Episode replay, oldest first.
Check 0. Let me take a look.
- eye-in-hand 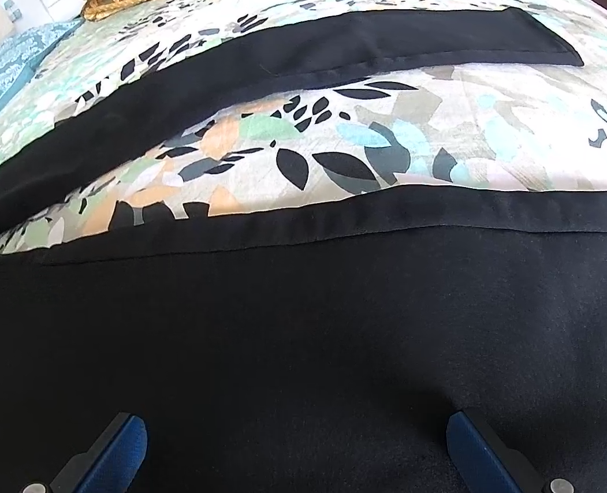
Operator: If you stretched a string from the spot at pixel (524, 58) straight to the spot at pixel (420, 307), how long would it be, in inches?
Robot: approximately 11.0 in
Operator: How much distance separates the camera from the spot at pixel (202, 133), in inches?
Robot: approximately 9.3 in
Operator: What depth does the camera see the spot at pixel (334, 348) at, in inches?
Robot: approximately 4.5 in
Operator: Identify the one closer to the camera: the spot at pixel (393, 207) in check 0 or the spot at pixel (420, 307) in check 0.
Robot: the spot at pixel (420, 307) in check 0
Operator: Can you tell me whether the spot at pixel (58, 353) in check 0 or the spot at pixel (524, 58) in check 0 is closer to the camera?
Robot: the spot at pixel (58, 353) in check 0
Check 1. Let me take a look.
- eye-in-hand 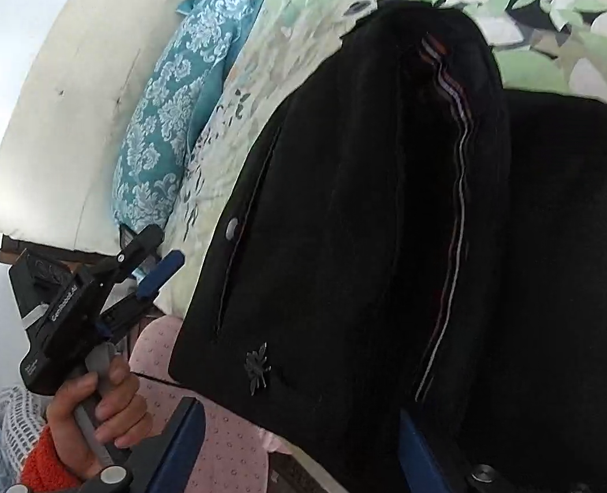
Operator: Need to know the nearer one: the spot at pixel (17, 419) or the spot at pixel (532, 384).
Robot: the spot at pixel (532, 384)
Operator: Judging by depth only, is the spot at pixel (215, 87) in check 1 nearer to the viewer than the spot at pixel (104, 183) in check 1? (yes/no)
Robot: yes
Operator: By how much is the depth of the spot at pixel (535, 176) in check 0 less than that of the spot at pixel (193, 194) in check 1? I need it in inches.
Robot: 18.3 in
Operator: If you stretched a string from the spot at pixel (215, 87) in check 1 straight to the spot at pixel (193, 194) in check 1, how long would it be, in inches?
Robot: approximately 8.8 in
